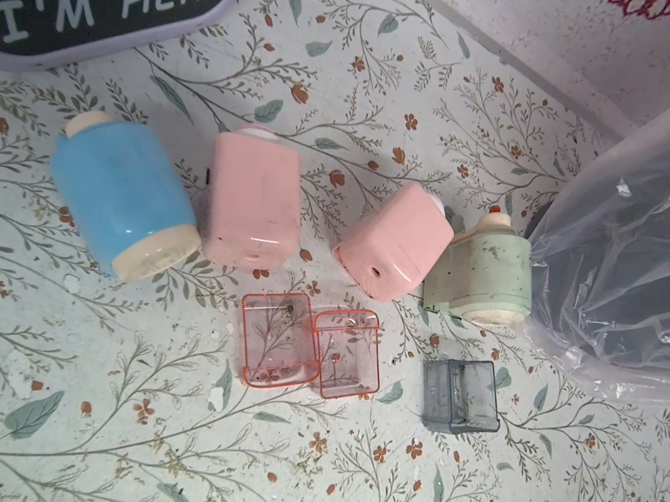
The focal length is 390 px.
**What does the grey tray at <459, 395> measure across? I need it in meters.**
Around 0.060 meters

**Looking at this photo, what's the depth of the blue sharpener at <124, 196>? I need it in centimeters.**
Around 19.0 centimeters

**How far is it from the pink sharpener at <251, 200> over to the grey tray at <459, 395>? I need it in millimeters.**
Around 235 millimeters

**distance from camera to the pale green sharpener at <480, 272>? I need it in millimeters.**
Around 303 millimeters

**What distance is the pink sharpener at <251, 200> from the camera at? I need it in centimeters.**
Around 22.2 centimeters

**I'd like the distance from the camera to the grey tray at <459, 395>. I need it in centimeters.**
Around 34.5 centimeters

